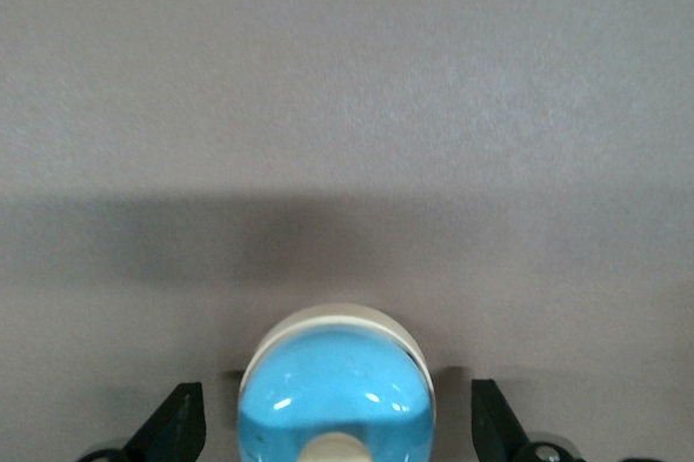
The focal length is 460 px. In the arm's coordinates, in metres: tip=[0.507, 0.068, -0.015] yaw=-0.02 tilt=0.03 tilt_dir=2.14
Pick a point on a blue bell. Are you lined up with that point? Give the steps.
Blue bell: at (338, 400)
Spot straight below the gripper: (337, 389)
Gap right in the image ≈ 0.004 m
Gap up in the image ≈ 0.018 m (measured in the arm's xy plane; from this camera angle, the point appears below the landing spot)
Image right, in the arm's axes = (cos(yaw), sin(yaw)) = (cos(-0.02), sin(-0.02)) = (1.000, -0.020)
Image up, in the arm's axes = (-sin(yaw), cos(yaw)) = (0.020, 1.000)
Move = gap right × image right + gap up × image up = 0.004 × (1.000, -0.020) + 0.018 × (0.020, 1.000) = (0.004, 0.018) m
Target = tip + move = (0.507, 0.068) + (0.004, 0.018) = (0.511, 0.086) m
Length of the move = √(0.004² + 0.018²) = 0.018 m
Lined up (within 0.02 m)? 0.018 < 0.02, so yes
